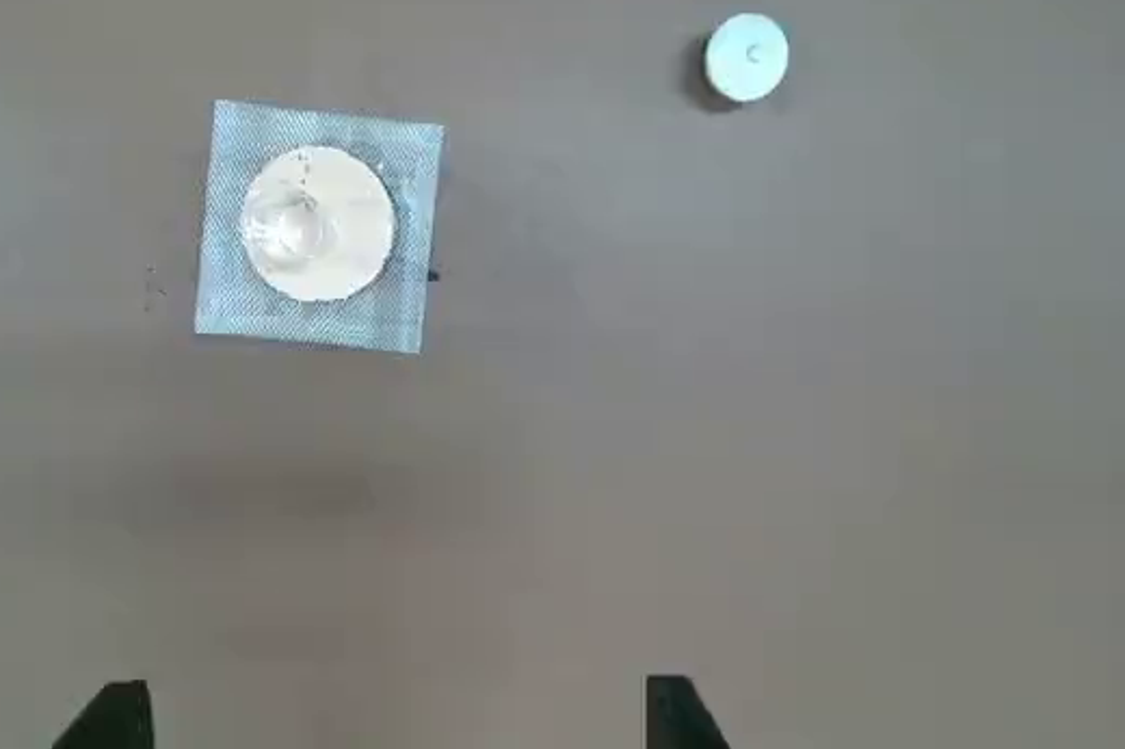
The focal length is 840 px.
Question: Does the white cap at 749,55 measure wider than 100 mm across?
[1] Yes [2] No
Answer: [2] No

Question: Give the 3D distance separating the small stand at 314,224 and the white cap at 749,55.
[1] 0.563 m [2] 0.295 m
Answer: [2] 0.295 m

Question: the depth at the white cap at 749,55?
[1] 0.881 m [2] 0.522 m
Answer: [2] 0.522 m

